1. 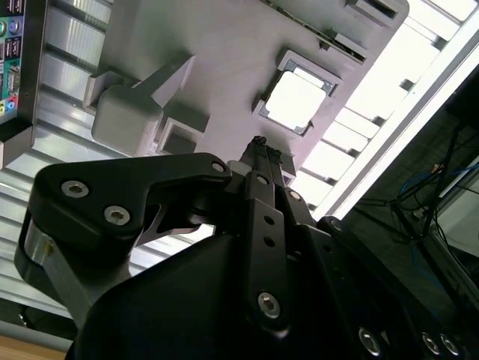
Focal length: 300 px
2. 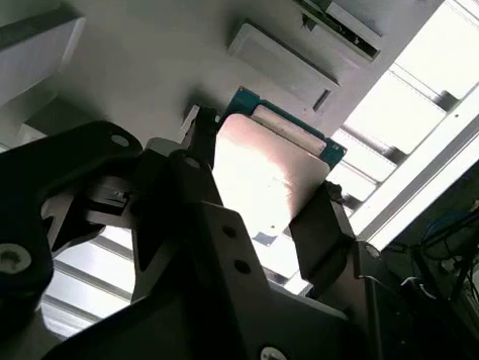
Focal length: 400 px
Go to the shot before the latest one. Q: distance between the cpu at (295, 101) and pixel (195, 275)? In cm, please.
approximately 22.0cm
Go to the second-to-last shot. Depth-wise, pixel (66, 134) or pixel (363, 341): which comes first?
pixel (363, 341)
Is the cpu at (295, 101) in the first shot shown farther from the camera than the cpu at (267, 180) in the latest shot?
yes
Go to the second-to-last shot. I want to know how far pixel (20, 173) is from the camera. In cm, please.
approximately 34.0cm
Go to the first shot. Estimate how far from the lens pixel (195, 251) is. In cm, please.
approximately 7.8cm
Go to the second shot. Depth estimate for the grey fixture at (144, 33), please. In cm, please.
approximately 20.2cm
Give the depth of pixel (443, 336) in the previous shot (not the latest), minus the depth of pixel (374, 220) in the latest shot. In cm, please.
-18.3cm
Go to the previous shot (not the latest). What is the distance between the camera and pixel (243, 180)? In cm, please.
approximately 12.1cm
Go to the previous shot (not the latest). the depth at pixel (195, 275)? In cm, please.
approximately 7.0cm
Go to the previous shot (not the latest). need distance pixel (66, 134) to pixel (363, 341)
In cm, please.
approximately 33.6cm
